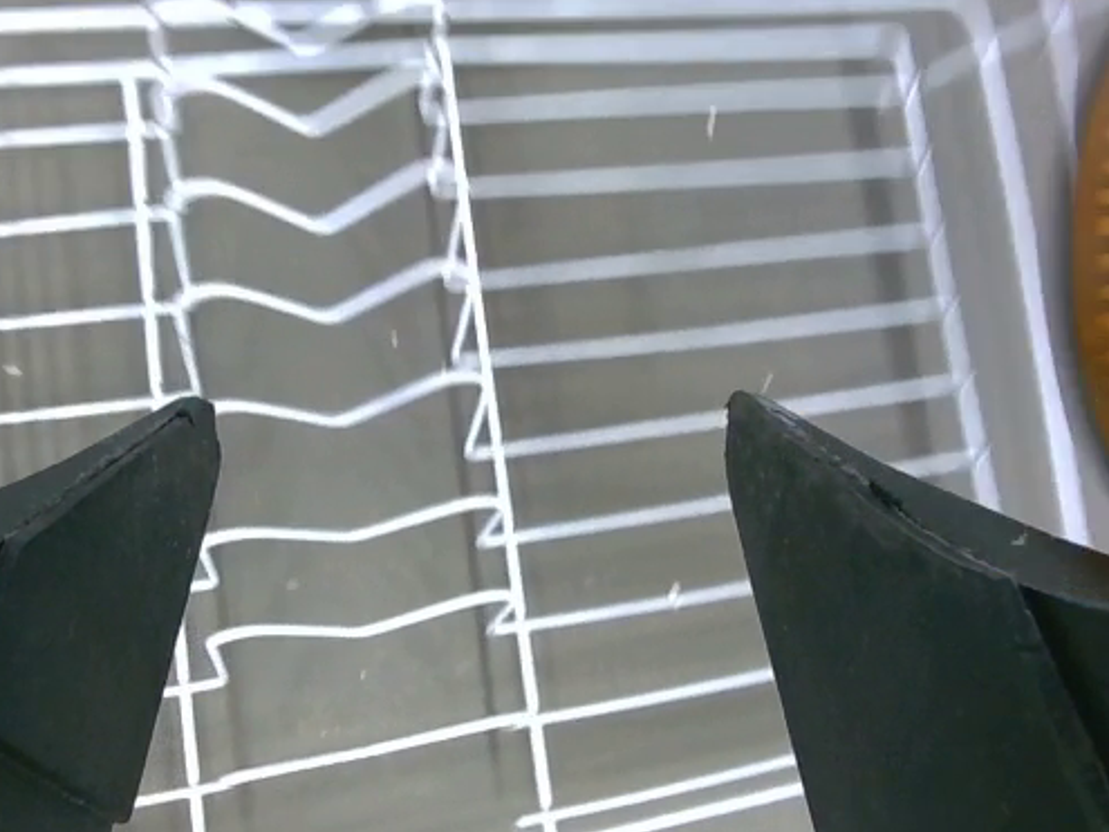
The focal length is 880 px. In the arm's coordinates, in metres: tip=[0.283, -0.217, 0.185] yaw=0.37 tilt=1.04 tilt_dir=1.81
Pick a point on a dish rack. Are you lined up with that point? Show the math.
Dish rack: at (467, 245)
Spot straight below the gripper: (370, 431)
Error right in the picture: about 0.034 m
Error up in the picture: about 0.068 m
Picture right, in the arm's axes = (cos(yaw), sin(yaw)) = (cos(0.37), sin(0.37)) = (0.932, 0.362)
Picture up, in the arm's axes = (-sin(yaw), cos(yaw)) = (-0.362, 0.932)
Move = error right * picture right + error up * picture up = 0.034 * (0.932, 0.362) + 0.068 * (-0.362, 0.932) = (0.007, 0.076) m
New position = tip + move = (0.283, -0.217) + (0.007, 0.076) = (0.290, -0.141) m
Length of the move = sqrt(0.007^2 + 0.076^2) = 0.076 m
Lined up (within 0.02 m)? 0.076 >= 0.02, so no
